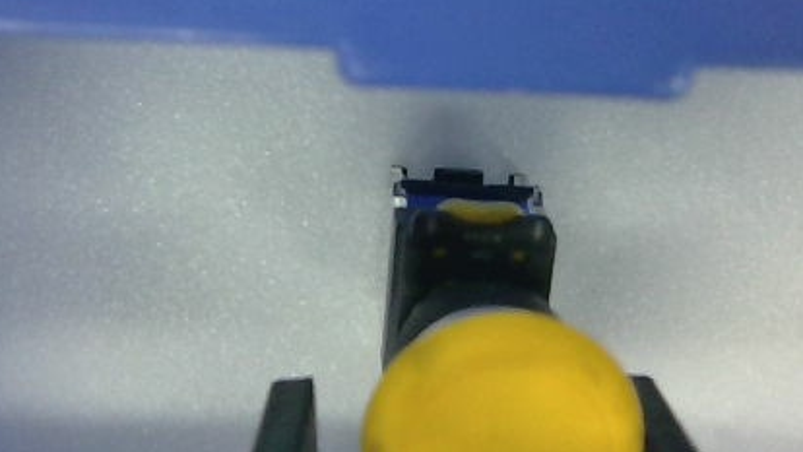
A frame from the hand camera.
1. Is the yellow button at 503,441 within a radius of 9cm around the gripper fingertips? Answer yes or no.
yes
